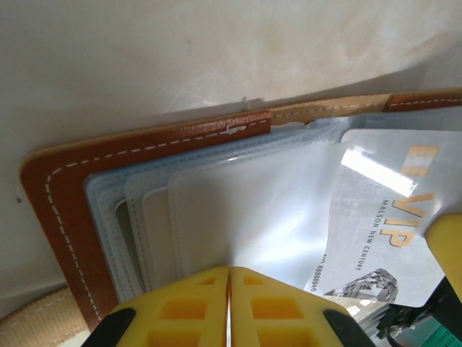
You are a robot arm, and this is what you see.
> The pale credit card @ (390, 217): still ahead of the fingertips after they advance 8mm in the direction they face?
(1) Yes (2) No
1
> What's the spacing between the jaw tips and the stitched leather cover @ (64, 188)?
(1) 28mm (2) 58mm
2
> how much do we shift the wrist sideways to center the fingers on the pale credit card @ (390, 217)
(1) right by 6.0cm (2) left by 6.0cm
1
